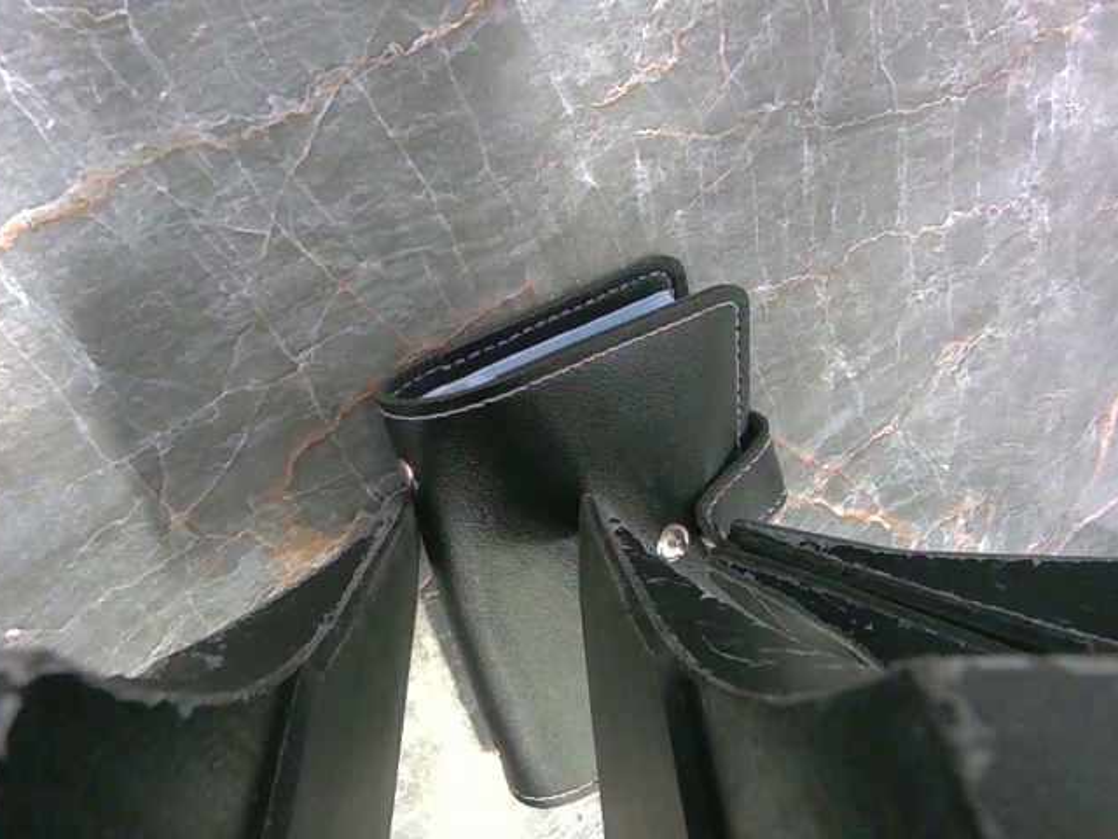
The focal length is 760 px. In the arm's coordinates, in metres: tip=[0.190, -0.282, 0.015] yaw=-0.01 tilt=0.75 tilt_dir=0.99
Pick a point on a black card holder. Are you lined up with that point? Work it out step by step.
Black card holder: pixel (619, 420)
Spot straight below the gripper: (495, 516)
Error right in the picture ≈ 0.025 m
Error up in the picture ≈ 0.017 m
Picture right, in the arm's axes = (cos(yaw), sin(yaw)) = (cos(-0.01), sin(-0.01)) = (1.000, -0.010)
Picture up, in the arm's axes = (-sin(yaw), cos(yaw)) = (0.010, 1.000)
Move = error right * picture right + error up * picture up = 0.025 * (1.000, -0.010) + 0.017 * (0.010, 1.000) = (0.025, 0.017) m
Goal = tip + move = (0.190, -0.282) + (0.025, 0.017) = (0.215, -0.265) m
Length of the move = sqrt(0.025^2 + 0.017^2) = 0.030 m
Lined up (within 0.02 m)? 0.030 >= 0.02, so no
